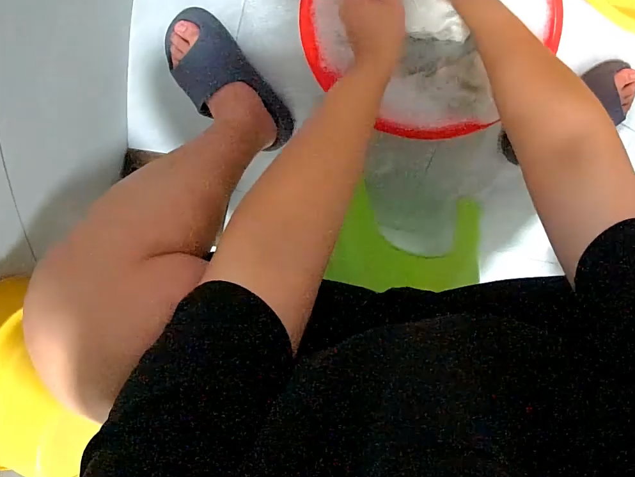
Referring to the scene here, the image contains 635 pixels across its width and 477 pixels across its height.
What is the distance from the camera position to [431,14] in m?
0.443

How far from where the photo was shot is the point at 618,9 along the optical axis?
1.232 feet

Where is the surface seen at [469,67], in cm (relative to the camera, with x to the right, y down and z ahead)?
(21.0, -24.7, 49.8)

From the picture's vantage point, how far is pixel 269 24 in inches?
22.07

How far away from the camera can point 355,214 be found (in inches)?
27.07

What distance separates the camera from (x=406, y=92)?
529 millimetres

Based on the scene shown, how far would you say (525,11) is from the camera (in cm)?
41.0

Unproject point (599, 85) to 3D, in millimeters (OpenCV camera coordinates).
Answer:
(500, -277, 540)

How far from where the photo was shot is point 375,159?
2.498 feet

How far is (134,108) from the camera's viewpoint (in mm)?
683

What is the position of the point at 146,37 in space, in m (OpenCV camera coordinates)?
(-0.321, -0.332, 0.583)

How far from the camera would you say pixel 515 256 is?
68.2cm
